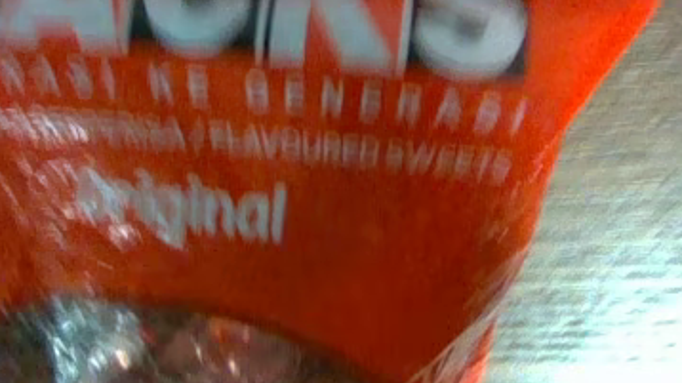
Operator: How far away from the viewer does the point at (629, 262) sit? Answer in centimetres. A rough figure will do. Answer in a sentence.
Robot: I'd estimate 11 centimetres.
Operator: The point at (284, 159) from the point at (629, 262), distance? Answer in centimetres. A rough figure will do. Tell me briefly.
Robot: Close to 7 centimetres.
Operator: what depth is the point at (176, 58) at
Answer in centimetres. A rough figure will do. Answer in a sentence.
Robot: Its depth is about 9 centimetres.
